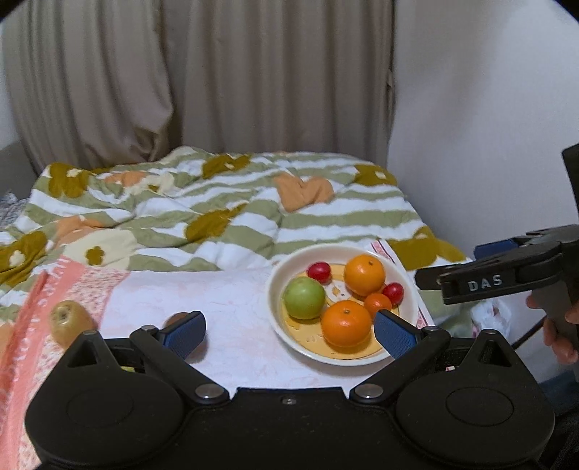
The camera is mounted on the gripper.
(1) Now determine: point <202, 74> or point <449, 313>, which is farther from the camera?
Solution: point <202, 74>
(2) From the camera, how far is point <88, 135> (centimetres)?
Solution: 101.6
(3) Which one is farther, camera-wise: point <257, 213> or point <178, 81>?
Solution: point <178, 81>
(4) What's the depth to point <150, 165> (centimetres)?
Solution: 113.5
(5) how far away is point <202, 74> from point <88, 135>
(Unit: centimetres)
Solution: 67.7
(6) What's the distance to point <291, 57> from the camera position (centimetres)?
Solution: 105.4
